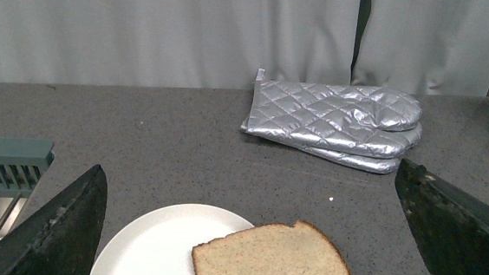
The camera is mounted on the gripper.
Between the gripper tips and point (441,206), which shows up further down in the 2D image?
point (441,206)

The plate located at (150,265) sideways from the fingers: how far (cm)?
left: 7.5 centimetres

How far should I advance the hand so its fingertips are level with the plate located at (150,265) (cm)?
14.3 centimetres

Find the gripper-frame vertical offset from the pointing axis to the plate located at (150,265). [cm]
down: 24.3 centimetres

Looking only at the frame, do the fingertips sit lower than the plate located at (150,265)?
no

